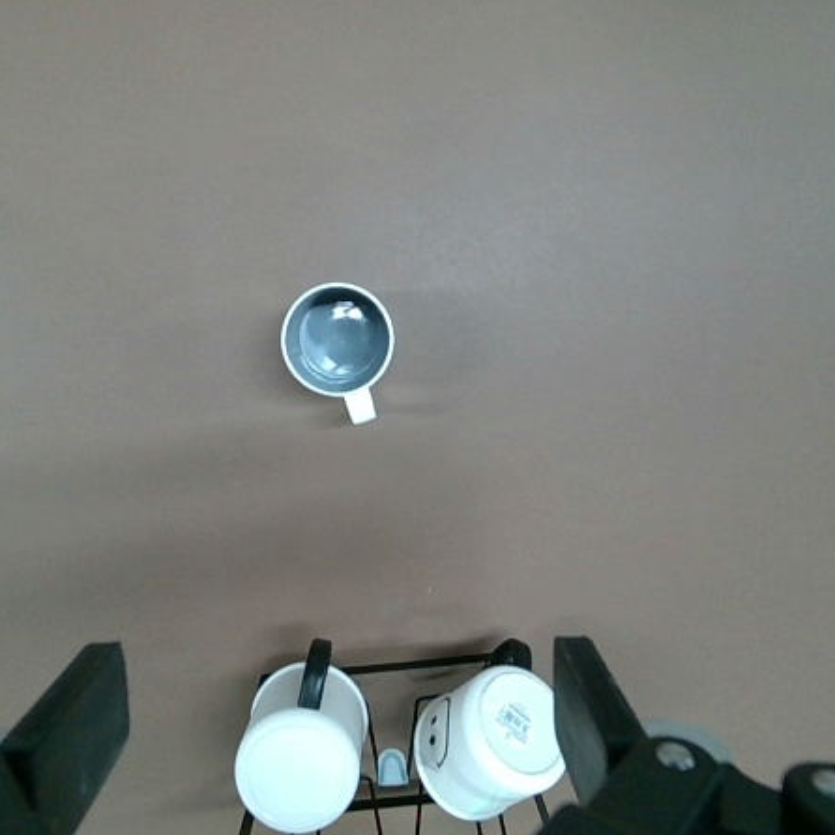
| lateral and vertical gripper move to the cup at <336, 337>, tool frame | left 28 mm, up 51 mm |
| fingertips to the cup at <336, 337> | 443 mm |
